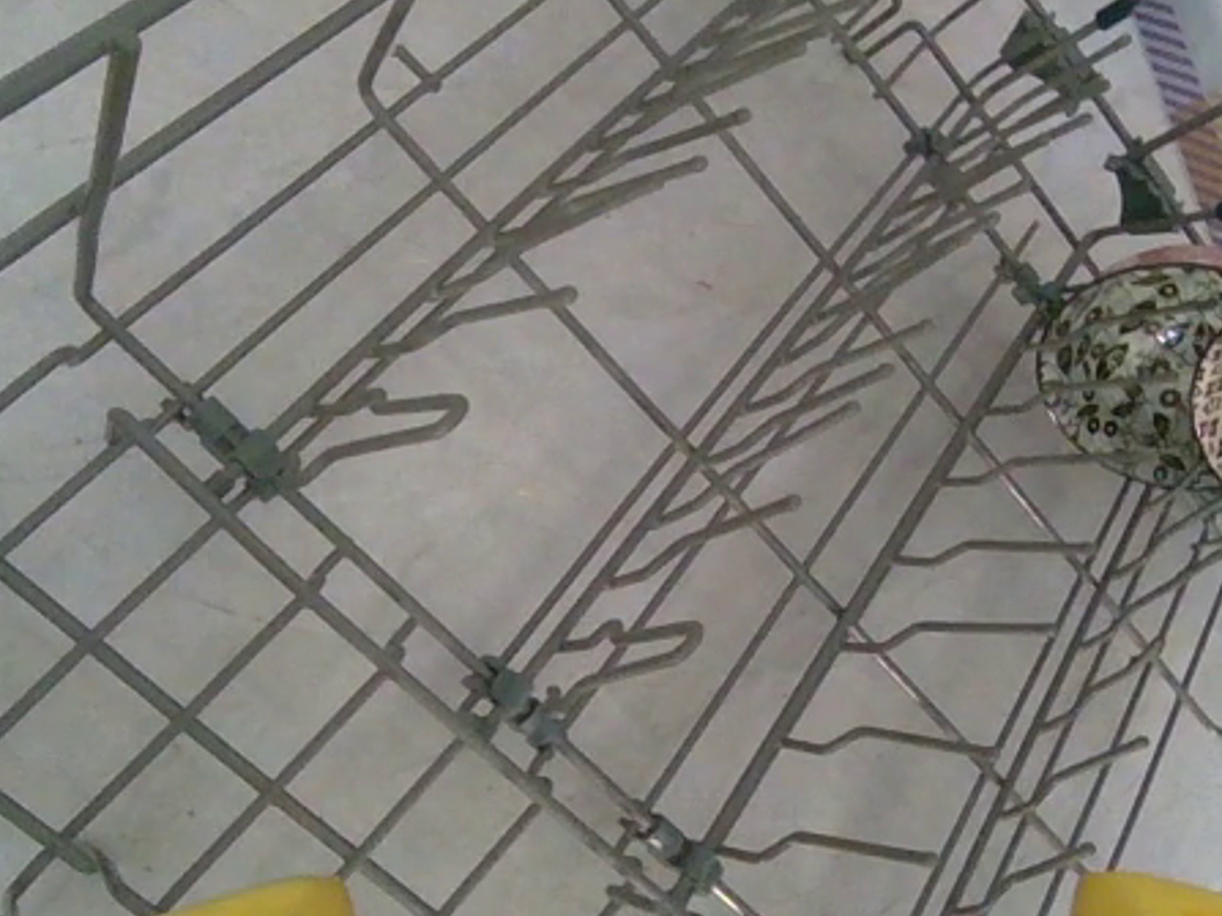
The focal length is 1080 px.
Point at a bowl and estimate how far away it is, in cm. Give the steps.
Location: (1119, 351)
Edge pixels: (1112, 468), (1171, 263)
Size in the image = sqrt((1171 - 1112)^2 + (468 - 263)^2) = 213 px
True size: about 9.3 cm
Distance = focal length * true size / size in the image = 1080 * 9.3 / 213 = 47.2 cm
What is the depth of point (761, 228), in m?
0.461
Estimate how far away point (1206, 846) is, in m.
0.538
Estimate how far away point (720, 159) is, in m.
0.456
